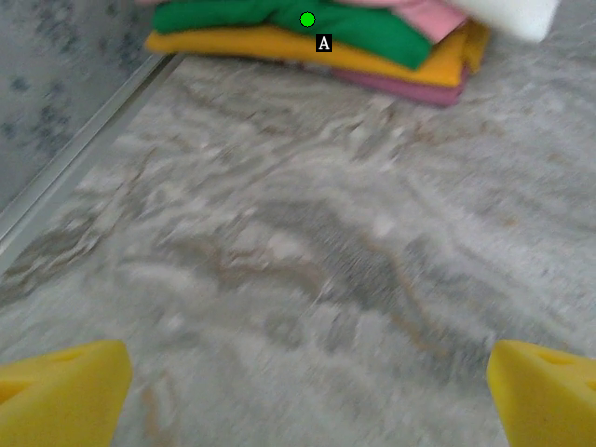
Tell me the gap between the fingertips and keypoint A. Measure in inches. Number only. 8.6
